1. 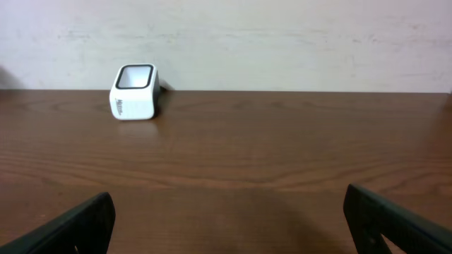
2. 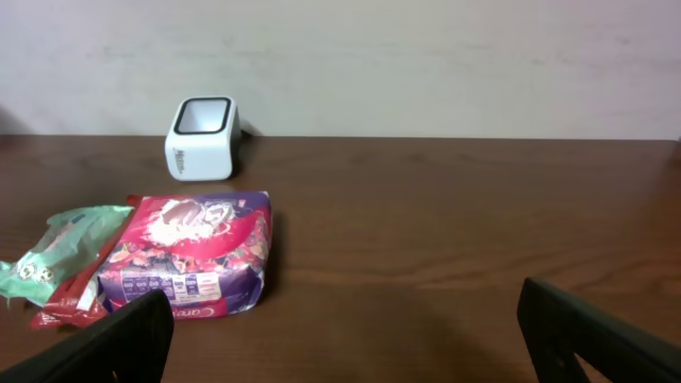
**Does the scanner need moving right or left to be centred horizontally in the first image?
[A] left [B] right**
B

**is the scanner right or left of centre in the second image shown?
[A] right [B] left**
B

